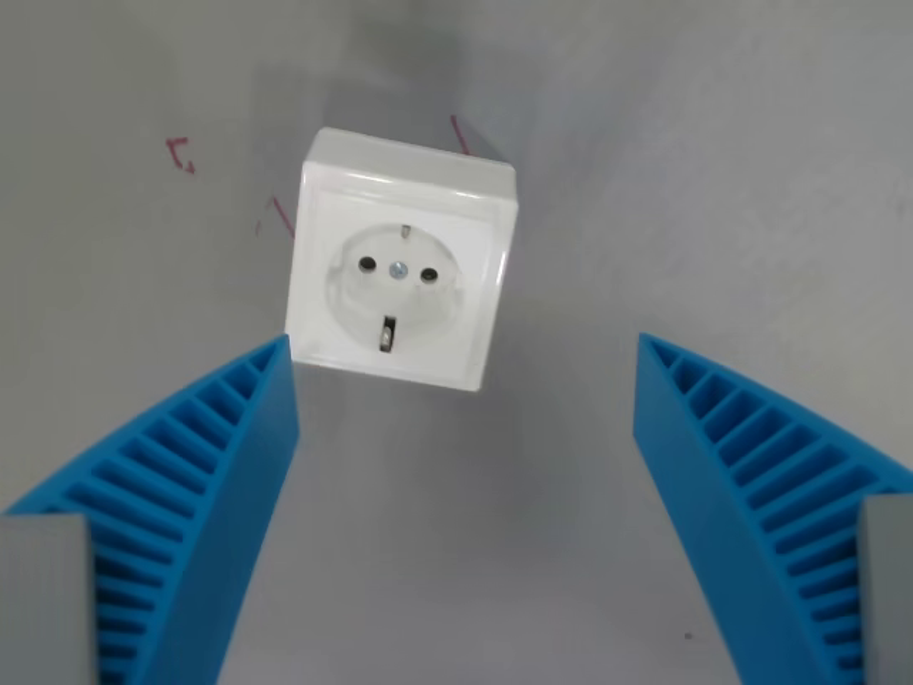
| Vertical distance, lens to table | 281 millimetres |
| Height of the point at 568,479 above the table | 0 millimetres |
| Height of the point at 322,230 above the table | 50 millimetres |
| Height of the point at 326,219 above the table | 50 millimetres |
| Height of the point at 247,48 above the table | 0 millimetres |
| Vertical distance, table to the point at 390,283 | 33 millimetres |
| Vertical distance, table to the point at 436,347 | 49 millimetres |
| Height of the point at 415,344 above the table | 46 millimetres |
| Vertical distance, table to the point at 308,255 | 50 millimetres |
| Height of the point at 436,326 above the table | 43 millimetres |
